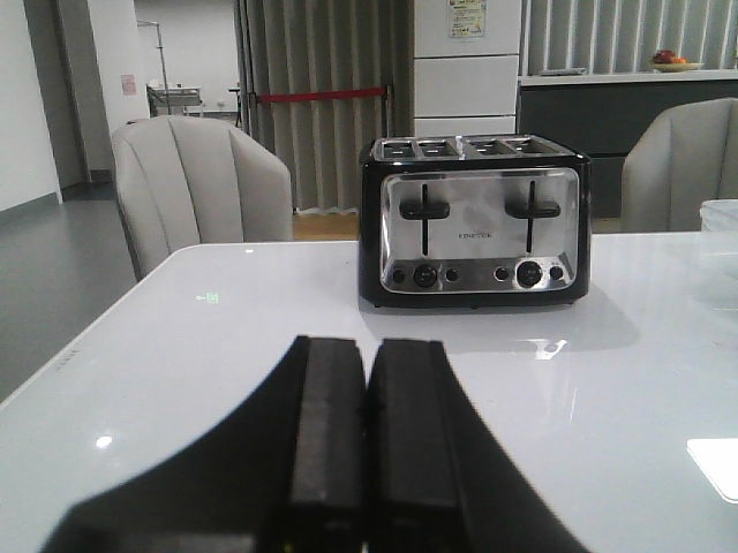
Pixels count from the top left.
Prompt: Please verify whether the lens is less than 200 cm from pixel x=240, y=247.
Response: yes

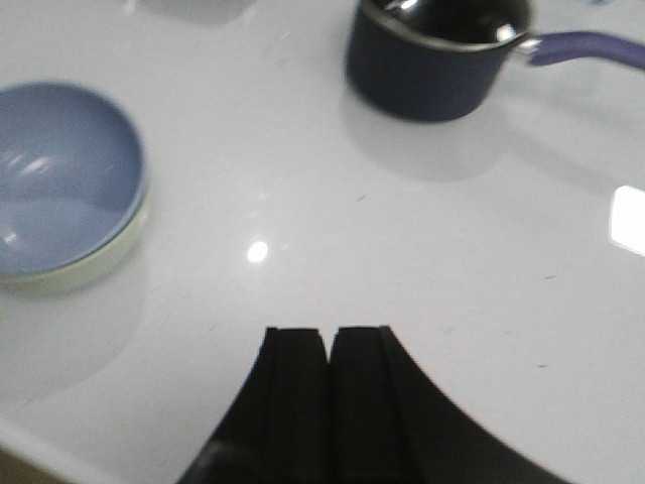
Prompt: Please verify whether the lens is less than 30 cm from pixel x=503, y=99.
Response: no

